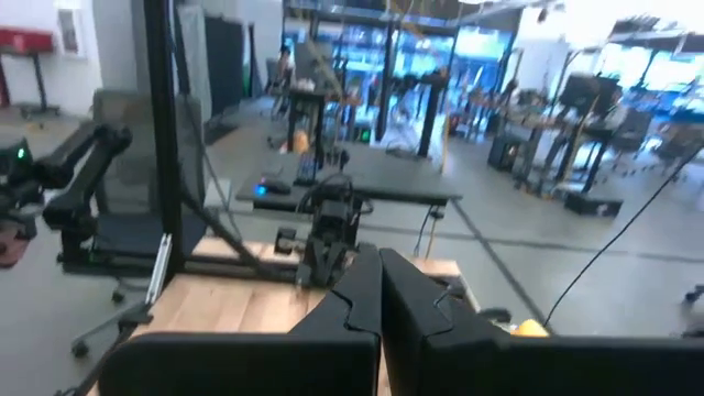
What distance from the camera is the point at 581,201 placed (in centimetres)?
409.5

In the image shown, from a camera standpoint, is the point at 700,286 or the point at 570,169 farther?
the point at 570,169

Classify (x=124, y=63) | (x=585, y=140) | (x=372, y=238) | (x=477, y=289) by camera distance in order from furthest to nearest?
(x=124, y=63)
(x=585, y=140)
(x=372, y=238)
(x=477, y=289)

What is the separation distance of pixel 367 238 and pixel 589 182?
126.90 inches

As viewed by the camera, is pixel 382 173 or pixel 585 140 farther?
pixel 585 140

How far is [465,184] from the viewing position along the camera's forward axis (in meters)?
4.675

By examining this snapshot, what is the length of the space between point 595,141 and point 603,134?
4.19 inches

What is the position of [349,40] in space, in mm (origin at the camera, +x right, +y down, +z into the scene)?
(4, -2323, 5147)

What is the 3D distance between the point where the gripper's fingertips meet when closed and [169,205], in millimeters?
814

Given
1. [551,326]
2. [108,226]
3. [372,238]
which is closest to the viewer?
[108,226]

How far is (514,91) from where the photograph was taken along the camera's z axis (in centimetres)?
523.2

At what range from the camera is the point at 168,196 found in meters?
0.799

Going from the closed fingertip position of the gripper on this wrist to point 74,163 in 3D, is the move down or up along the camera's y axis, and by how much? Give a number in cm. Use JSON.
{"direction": "up", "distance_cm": 10.2}

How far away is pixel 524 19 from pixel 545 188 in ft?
7.968

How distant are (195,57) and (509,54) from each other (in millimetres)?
4670

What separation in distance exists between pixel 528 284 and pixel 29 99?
21.945 ft

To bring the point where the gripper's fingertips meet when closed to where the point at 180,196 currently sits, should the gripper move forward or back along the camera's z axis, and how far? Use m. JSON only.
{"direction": "forward", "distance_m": 0.694}

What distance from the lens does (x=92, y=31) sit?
4.843m

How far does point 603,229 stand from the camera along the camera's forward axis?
12.449 feet

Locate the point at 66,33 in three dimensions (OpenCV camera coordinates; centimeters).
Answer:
(-387.1, -229.3, 484.6)

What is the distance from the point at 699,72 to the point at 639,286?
152.81 inches

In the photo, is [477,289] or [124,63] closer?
[477,289]

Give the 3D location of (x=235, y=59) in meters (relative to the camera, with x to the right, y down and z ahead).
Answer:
(-1.837, -2.288, 5.775)

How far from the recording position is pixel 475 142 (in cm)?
569.1

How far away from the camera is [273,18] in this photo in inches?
212.82

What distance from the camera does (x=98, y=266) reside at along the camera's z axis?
2.842 ft

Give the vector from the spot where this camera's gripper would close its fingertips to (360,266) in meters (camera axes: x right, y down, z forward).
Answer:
(-0.008, -0.002, -0.019)
